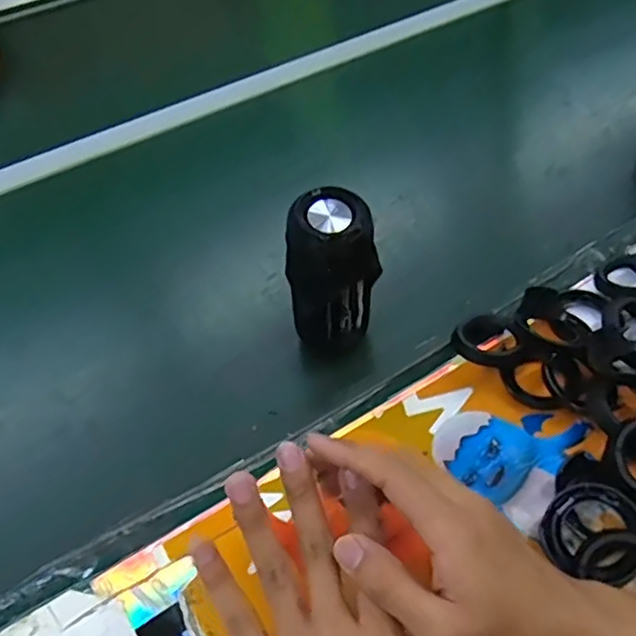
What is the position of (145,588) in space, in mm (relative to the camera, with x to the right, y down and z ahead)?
(-117, 184, 430)

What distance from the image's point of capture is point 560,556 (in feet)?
1.372

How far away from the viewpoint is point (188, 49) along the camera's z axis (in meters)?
1.471

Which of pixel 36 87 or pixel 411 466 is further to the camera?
pixel 36 87

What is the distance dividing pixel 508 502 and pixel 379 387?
13.2cm

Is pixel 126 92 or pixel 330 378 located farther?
pixel 126 92

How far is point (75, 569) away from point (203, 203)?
0.722m

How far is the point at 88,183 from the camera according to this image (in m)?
1.009

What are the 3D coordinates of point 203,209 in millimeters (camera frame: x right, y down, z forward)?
(-192, -182, 1067)

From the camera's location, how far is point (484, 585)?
322mm

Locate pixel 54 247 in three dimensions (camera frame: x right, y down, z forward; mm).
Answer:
(-422, -113, 1015)

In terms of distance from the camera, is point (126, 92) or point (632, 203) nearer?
point (632, 203)

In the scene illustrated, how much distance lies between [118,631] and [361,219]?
0.327 meters

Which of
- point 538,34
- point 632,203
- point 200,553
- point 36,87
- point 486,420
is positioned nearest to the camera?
point 200,553

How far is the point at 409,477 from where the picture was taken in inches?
13.72

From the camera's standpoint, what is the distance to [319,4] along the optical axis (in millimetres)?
1532

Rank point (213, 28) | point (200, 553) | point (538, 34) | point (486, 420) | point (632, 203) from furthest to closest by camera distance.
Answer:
point (213, 28), point (538, 34), point (632, 203), point (486, 420), point (200, 553)

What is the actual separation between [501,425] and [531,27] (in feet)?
2.793

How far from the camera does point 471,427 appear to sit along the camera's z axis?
0.492 metres

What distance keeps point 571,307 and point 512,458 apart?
0.169m

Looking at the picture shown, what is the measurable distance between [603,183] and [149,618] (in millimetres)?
655

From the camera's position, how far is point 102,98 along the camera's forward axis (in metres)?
1.415

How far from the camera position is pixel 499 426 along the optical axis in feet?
1.609
